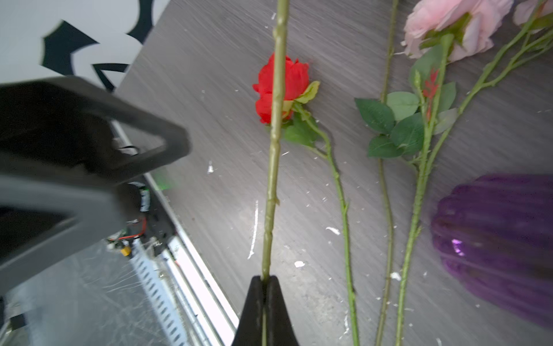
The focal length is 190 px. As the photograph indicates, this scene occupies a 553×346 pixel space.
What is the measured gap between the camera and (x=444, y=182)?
0.20m

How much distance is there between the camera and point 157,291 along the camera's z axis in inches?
13.06

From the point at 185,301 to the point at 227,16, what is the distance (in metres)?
0.46

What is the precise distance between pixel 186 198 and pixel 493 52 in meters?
0.43

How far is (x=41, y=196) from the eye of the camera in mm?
59

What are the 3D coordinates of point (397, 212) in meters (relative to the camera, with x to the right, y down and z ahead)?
(0.151, 0.040, 0.218)

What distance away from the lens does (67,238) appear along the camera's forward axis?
6.8 centimetres

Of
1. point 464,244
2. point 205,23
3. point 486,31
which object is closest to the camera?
point 464,244

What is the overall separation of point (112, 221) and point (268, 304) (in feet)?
0.21

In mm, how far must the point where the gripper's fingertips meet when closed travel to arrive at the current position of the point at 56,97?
145

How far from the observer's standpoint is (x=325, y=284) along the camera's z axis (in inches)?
9.37

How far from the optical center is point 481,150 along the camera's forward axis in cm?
19.7

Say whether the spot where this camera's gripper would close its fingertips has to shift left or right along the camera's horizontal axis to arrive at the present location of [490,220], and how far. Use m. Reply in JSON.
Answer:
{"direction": "right", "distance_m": 0.157}

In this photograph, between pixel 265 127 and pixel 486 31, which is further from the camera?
pixel 265 127

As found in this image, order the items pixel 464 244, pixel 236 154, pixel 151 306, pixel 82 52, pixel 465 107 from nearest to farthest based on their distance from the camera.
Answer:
pixel 464 244 → pixel 465 107 → pixel 236 154 → pixel 151 306 → pixel 82 52

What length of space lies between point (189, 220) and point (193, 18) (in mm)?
358

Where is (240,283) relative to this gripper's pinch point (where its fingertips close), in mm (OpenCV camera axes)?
(-33, 97, 187)

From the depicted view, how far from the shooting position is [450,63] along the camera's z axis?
211mm

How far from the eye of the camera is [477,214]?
14.6 centimetres

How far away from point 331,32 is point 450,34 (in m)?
0.13

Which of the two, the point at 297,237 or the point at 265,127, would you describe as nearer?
the point at 297,237

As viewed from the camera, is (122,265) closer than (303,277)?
No

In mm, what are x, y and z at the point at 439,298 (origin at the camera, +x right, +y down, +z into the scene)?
(179, 118, 197)

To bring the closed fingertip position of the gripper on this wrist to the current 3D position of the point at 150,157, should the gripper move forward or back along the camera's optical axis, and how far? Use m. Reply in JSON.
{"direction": "forward", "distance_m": 0.026}

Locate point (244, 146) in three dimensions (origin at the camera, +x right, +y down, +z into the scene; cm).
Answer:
(-3.1, -4.0, 30.2)

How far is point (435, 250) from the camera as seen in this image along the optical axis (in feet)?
0.67

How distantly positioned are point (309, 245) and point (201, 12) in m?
0.43
